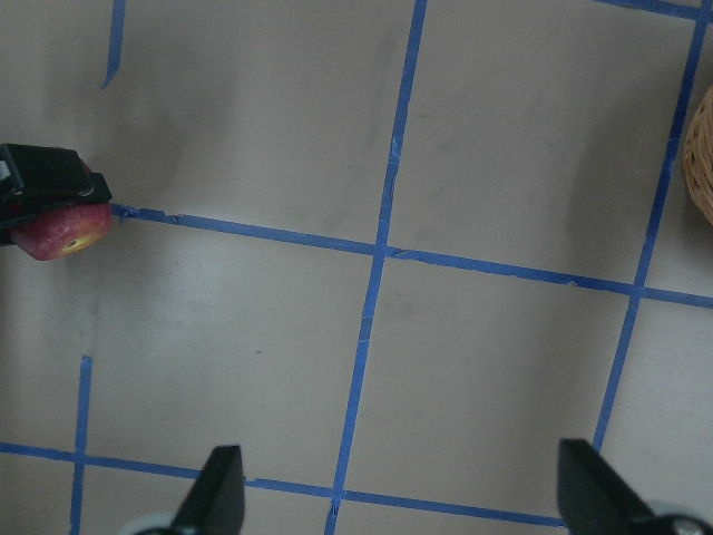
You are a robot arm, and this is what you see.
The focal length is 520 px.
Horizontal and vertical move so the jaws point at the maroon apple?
About 21.9 centimetres left and 6.2 centimetres up.
